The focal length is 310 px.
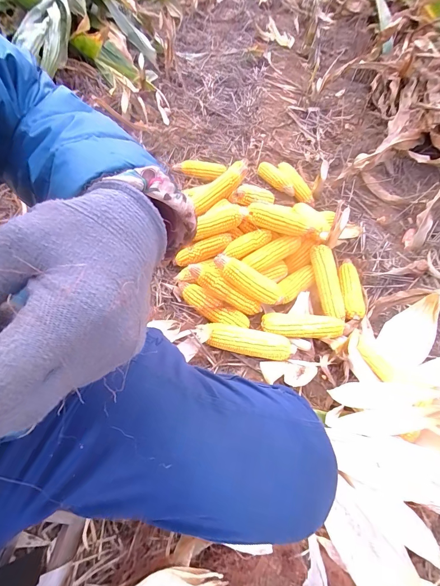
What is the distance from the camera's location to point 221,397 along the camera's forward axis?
0.27 meters

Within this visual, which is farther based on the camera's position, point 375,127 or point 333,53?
point 333,53

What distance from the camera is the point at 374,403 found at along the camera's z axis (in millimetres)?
619

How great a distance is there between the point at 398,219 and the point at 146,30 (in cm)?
164.3

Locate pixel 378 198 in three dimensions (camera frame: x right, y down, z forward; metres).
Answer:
(0.535, -0.320, 1.050)

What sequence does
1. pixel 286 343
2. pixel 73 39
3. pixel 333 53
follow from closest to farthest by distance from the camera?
pixel 286 343 < pixel 73 39 < pixel 333 53

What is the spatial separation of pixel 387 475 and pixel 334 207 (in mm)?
805

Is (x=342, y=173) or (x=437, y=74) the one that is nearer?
(x=342, y=173)

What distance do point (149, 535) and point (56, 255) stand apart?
0.54 m

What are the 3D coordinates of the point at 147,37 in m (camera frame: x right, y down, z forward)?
(-0.379, -1.336, 1.627)

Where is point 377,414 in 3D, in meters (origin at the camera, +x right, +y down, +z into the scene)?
(0.308, 0.237, 0.609)

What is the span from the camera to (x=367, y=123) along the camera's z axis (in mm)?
1365

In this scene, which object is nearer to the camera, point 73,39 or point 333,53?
point 73,39

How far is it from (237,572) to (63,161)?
589 millimetres

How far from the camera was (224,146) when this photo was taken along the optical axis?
124.2 centimetres

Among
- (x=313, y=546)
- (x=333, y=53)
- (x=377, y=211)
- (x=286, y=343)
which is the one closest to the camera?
(x=313, y=546)

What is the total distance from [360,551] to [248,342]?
0.41 meters

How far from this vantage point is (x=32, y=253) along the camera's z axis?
5.31 inches

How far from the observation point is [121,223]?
15.6cm

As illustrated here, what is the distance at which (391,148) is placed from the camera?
1043mm

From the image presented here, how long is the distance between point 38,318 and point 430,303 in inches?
30.75

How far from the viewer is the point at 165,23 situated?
1.52 meters

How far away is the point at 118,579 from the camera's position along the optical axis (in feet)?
1.50
